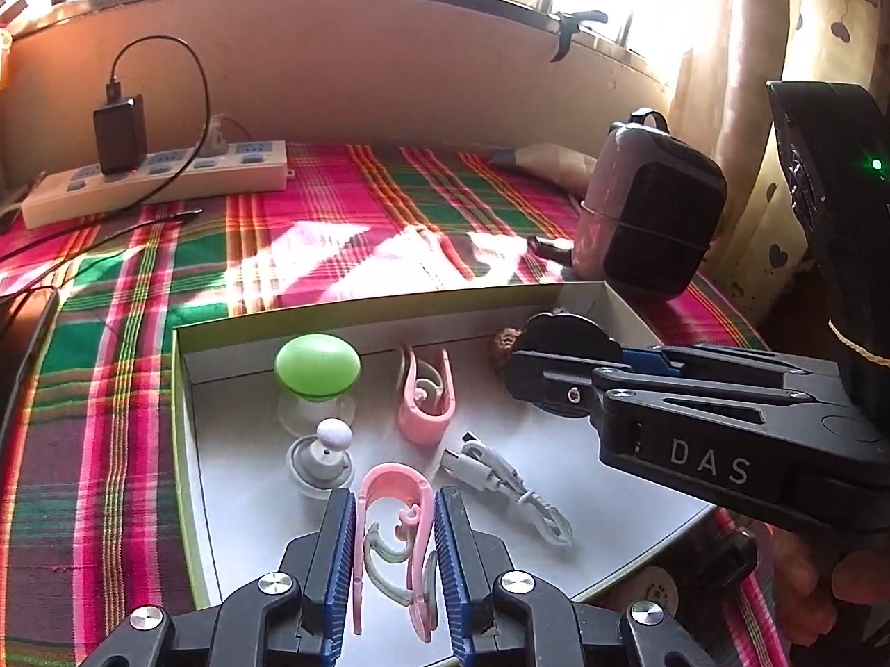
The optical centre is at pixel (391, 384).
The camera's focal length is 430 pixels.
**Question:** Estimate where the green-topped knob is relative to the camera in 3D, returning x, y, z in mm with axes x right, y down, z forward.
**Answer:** [-30, -10, 161]

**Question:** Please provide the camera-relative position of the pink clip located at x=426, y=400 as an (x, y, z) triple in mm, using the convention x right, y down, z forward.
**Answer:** [14, 4, 185]

